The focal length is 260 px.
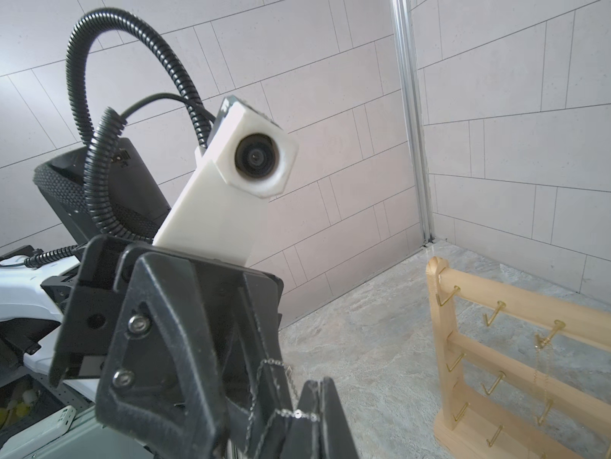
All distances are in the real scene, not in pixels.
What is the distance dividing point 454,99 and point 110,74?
0.76 meters

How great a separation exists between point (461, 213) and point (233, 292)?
77.1 cm

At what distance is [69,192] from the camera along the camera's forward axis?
181 mm

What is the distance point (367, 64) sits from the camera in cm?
69.4

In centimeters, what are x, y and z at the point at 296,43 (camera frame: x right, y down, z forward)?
(-1.9, -41.2, 63.9)

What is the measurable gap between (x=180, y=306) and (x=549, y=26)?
658 millimetres

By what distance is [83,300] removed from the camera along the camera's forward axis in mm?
128

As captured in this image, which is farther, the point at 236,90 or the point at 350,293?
the point at 350,293

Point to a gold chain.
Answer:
(535,369)

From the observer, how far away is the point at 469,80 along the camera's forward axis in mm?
578

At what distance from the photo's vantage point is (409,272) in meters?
0.72

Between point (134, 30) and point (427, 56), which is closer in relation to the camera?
point (134, 30)

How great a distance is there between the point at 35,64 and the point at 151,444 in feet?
2.40

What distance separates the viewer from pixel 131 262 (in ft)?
0.38

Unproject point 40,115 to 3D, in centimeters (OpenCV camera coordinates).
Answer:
(-52.0, -20.9, 54.2)

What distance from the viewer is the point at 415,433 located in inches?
15.26

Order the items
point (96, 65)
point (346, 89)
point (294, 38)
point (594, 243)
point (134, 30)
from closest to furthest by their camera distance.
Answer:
point (134, 30), point (594, 243), point (96, 65), point (294, 38), point (346, 89)

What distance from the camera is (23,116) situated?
0.54 meters
